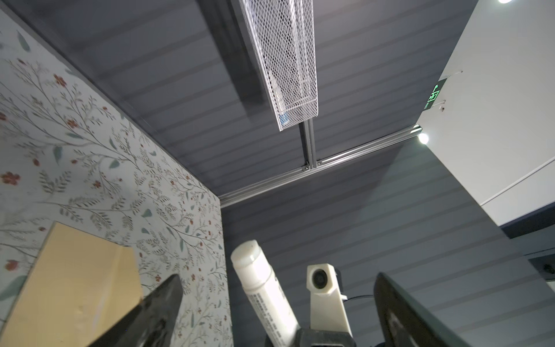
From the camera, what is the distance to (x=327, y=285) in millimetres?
241

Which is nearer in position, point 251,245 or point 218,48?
point 251,245

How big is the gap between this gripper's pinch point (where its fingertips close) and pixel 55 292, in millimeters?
343

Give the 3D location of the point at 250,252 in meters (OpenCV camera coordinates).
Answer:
(-0.019, 0.052, 0.137)

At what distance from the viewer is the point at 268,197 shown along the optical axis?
883 mm

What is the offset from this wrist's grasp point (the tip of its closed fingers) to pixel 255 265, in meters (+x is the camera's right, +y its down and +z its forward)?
(-0.015, 0.009, 0.042)

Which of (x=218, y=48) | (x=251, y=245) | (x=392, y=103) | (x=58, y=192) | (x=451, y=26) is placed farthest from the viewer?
(x=392, y=103)

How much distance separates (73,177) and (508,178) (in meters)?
2.579

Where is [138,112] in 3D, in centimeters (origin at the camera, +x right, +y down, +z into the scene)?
(-36.7, -15.1, 51.4)

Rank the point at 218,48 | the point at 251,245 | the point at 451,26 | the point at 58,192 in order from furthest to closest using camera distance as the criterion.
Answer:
the point at 451,26
the point at 218,48
the point at 58,192
the point at 251,245

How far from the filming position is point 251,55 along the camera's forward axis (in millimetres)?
475

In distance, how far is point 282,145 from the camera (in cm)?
74.6

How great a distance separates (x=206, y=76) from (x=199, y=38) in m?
0.080

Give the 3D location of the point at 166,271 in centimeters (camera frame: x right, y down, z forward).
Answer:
(-25.4, 21.0, 44.5)

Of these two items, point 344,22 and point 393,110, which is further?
point 393,110

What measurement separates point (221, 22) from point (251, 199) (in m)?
0.636

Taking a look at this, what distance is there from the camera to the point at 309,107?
1.546 feet

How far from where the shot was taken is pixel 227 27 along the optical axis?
1.371 feet

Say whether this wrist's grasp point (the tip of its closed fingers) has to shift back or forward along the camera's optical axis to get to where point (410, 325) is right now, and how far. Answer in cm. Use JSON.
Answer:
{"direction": "back", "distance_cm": 2.4}

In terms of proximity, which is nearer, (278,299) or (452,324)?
(278,299)

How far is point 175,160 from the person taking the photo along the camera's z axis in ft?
2.139

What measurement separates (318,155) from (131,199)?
660 millimetres

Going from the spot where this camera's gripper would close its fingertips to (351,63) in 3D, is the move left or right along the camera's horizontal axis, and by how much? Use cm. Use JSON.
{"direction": "right", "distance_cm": 20.8}

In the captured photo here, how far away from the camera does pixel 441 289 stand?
23.12 inches

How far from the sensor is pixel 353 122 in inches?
28.95

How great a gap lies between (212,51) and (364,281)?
2.512ft

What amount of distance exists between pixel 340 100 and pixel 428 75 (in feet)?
1.006
